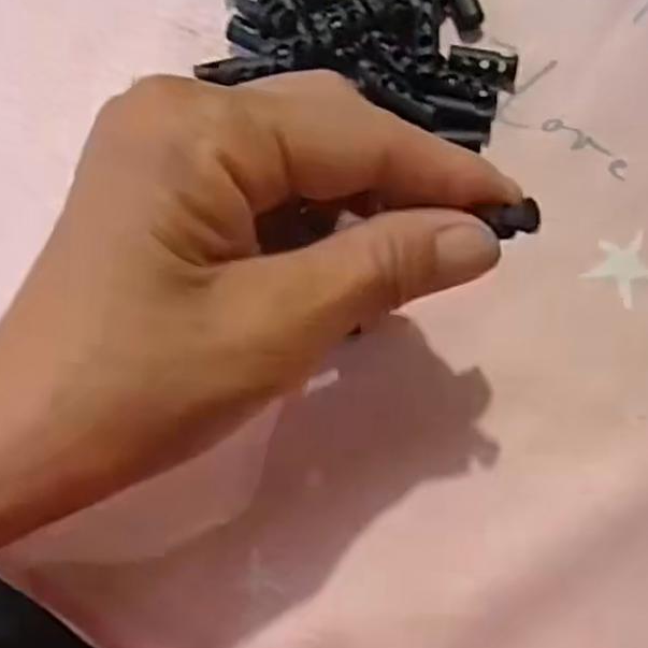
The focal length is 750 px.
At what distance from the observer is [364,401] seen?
240 millimetres

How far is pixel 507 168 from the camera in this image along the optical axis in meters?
0.262

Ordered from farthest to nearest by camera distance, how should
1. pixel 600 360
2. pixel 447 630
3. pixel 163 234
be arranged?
pixel 600 360 → pixel 447 630 → pixel 163 234

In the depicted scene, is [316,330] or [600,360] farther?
[600,360]

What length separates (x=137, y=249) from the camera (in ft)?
0.493

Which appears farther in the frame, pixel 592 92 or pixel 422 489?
pixel 592 92

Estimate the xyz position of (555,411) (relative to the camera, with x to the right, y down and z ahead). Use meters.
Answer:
(0.077, 0.029, 0.242)

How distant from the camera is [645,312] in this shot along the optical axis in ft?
0.822

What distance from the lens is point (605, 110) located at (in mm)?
269

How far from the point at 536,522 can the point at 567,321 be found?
68 millimetres

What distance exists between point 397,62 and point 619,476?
0.159 m

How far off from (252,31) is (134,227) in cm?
14.3

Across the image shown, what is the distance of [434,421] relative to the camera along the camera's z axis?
24.0 centimetres

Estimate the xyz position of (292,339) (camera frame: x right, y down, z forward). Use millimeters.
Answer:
(-6, 4, 159)

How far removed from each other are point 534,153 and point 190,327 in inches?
6.40

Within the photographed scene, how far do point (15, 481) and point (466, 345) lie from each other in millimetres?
146

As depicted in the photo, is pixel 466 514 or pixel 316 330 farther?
pixel 466 514

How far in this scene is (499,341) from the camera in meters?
0.247

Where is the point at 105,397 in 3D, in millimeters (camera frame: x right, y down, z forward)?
(-42, 15, 148)

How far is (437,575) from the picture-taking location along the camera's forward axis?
227mm

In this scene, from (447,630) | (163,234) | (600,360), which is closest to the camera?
(163,234)

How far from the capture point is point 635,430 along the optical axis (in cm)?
23.9

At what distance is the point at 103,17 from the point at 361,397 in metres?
0.163
